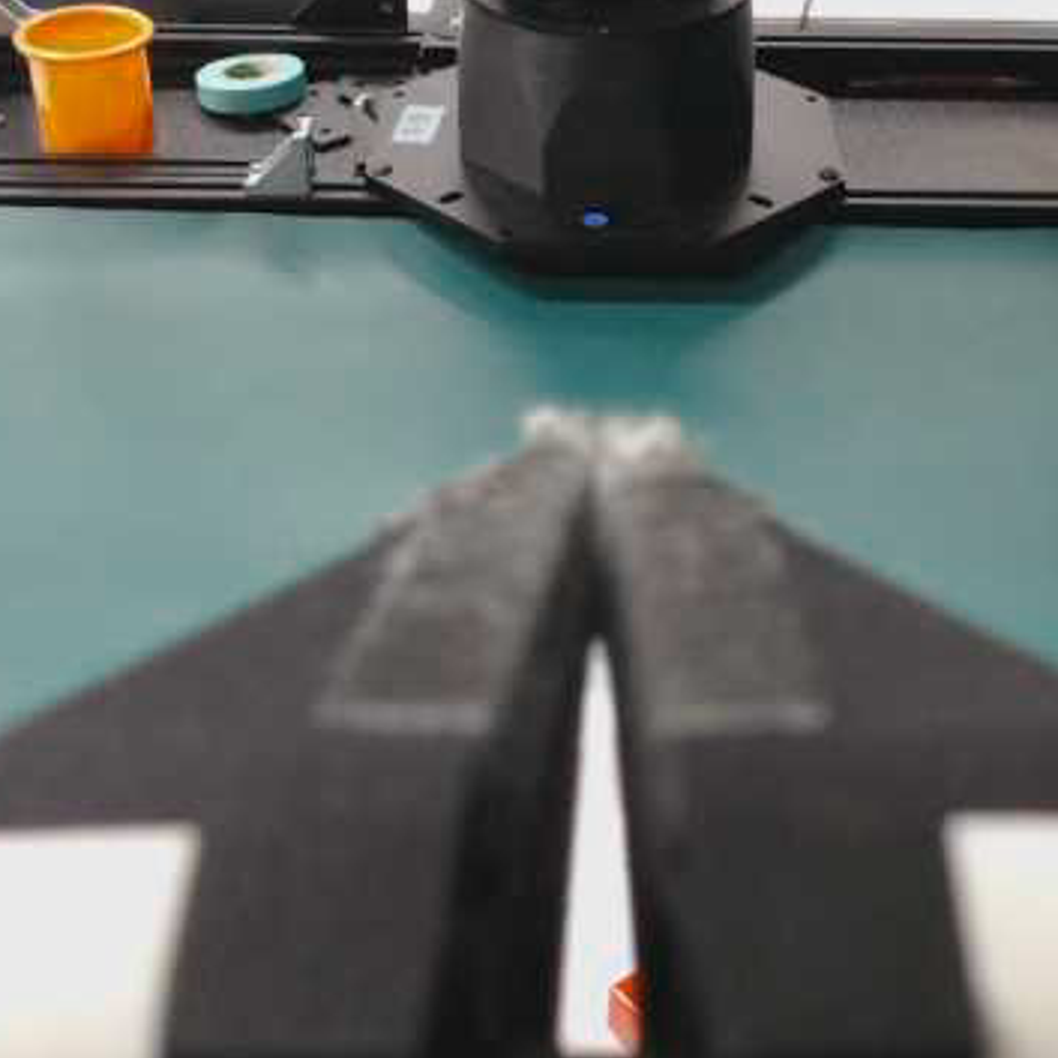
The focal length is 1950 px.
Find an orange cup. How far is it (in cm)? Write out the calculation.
Location: (88, 73)
Opposite edges: (31, 80), (151, 80)
Size in pixels = 151 - 31 = 120 px
Physical size ≈ 5.1 cm
Depth = focal length * physical size / size in pixels = 1950 * 5.1 / 120 = 82.9 cm
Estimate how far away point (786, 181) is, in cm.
81.5
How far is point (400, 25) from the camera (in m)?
1.004
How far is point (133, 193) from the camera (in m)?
0.838
